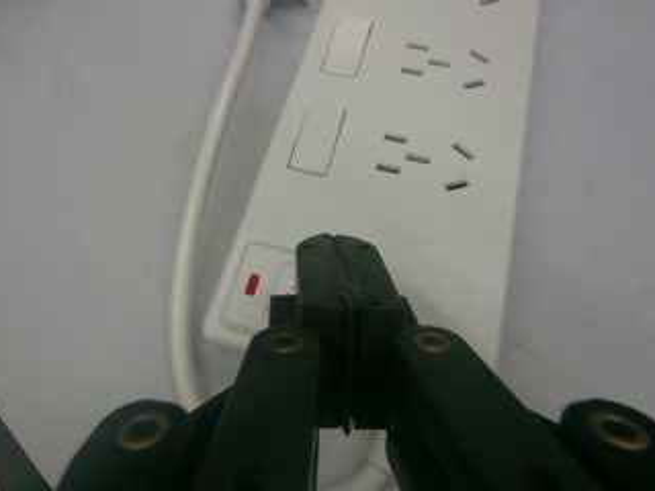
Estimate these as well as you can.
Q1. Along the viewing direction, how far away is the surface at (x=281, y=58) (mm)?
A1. 202 mm

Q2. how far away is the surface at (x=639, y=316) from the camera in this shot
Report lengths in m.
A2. 0.160 m

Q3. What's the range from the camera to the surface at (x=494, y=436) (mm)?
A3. 54 mm

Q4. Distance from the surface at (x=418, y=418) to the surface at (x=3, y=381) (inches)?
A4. 5.9 in

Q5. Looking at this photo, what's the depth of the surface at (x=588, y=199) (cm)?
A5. 17.7 cm

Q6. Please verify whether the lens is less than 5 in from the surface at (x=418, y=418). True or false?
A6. true

